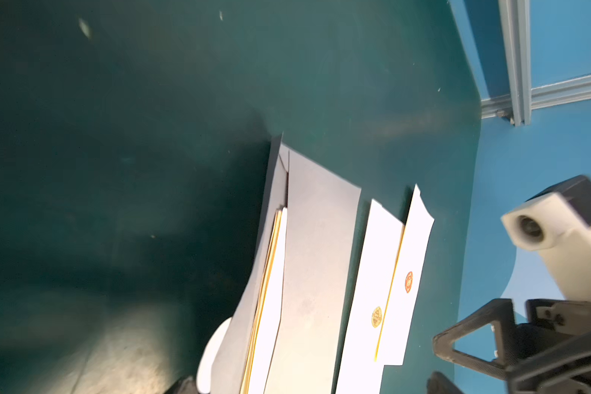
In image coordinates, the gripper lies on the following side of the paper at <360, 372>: left.
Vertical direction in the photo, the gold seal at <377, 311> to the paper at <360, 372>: down.
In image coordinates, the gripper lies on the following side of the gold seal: left.
